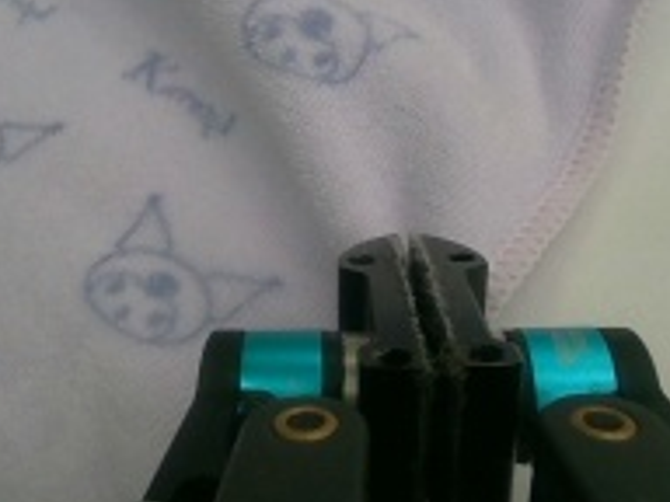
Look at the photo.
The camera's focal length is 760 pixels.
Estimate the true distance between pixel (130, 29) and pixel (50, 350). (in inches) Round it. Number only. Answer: 3
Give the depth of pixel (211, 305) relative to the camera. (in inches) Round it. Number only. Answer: 4
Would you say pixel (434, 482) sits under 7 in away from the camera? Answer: Yep
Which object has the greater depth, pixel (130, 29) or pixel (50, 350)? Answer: pixel (130, 29)
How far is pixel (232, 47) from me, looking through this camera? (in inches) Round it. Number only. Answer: 5
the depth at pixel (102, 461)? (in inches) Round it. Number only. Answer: 4
